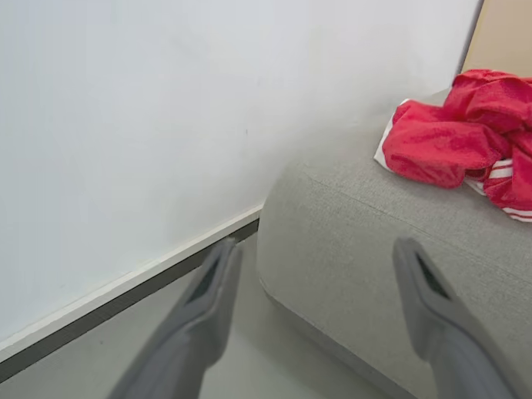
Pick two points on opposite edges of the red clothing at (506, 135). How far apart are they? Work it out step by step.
True size ≈ 13.7 cm
Endpoints: (484, 194), (529, 78)
Size in the image = sqrt((529 - 484)^2 + (194 - 78)^2) = 124 px
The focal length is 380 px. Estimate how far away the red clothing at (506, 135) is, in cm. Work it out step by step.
Depth = focal length * true size / size in the image = 380 * 13.7 / 124 = 42.0 cm
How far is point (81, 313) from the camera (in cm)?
60.3
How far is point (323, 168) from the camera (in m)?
0.534
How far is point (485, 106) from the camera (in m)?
0.429
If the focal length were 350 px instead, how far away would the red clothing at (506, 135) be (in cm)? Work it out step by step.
Depth = focal length * true size / size in the image = 350 * 13.7 / 124 = 38.7 cm
